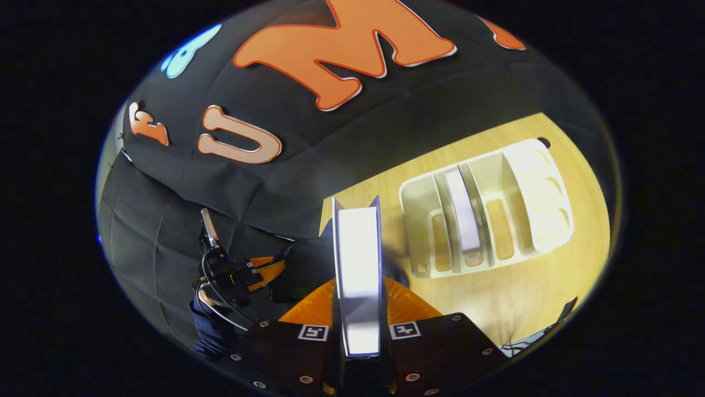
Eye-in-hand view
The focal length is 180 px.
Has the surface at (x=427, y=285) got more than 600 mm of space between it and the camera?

Nope.

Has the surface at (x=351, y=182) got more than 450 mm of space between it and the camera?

Yep.

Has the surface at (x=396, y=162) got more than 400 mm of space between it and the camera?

Yep.

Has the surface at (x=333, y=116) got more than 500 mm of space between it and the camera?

Nope.

